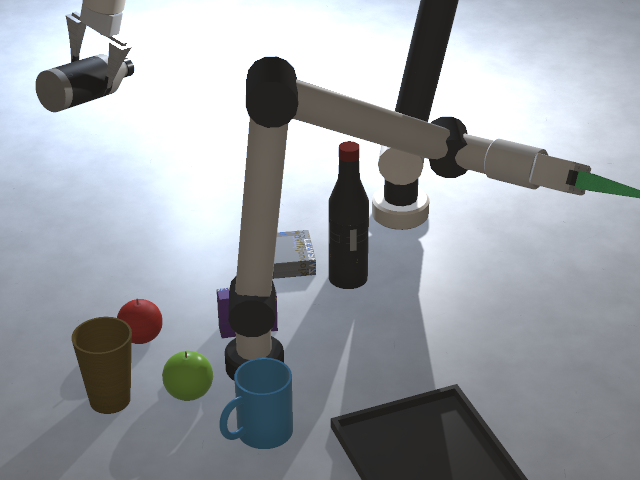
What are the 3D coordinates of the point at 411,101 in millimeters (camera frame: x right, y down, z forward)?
(139, -211, 1943)

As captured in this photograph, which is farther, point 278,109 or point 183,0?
point 183,0

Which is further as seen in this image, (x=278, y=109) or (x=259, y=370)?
(x=259, y=370)

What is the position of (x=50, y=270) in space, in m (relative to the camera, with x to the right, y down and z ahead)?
(-0.416, 0.047, 1.969)

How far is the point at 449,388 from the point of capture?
1.711 m

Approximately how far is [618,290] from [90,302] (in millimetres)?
791

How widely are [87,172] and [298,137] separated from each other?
1.256 feet

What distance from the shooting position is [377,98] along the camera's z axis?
242.9 centimetres

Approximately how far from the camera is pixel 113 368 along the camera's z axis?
1.647 metres

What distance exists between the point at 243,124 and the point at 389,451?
2.936ft

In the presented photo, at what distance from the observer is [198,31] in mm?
2681

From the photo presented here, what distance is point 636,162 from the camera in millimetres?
2227

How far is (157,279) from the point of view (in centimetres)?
194.8

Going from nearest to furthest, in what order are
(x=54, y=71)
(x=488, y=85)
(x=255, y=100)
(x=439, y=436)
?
(x=255, y=100) → (x=439, y=436) → (x=54, y=71) → (x=488, y=85)

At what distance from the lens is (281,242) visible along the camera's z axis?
1.978 meters

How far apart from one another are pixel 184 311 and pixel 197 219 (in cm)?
24.7

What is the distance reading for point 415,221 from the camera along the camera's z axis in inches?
80.71

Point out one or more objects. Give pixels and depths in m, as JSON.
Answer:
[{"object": "cup", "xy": [105, 367], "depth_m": 1.641}, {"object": "bottle", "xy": [348, 222], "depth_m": 1.857}]
